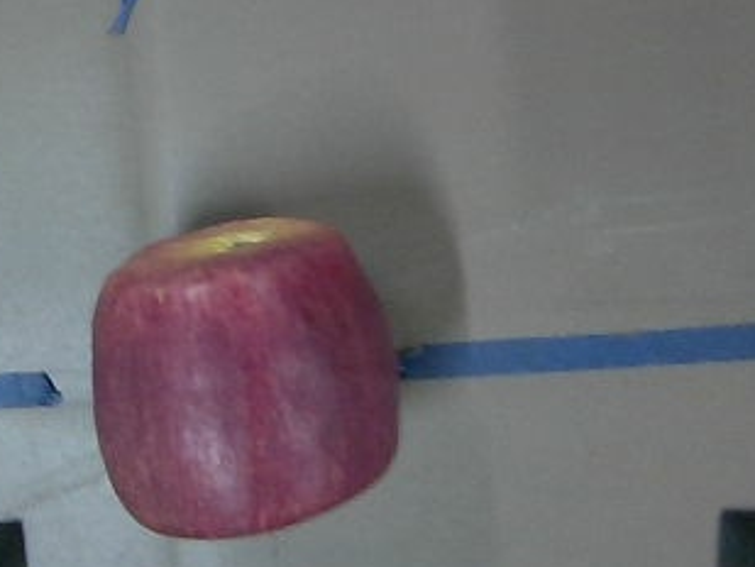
Input: Tell me if the apple would slide into a 5 cm opening without touching the sides.
Output: Nope
Input: Checking: how far is the apple from my camera right now in centimetres?
Output: Approximately 25.9 cm
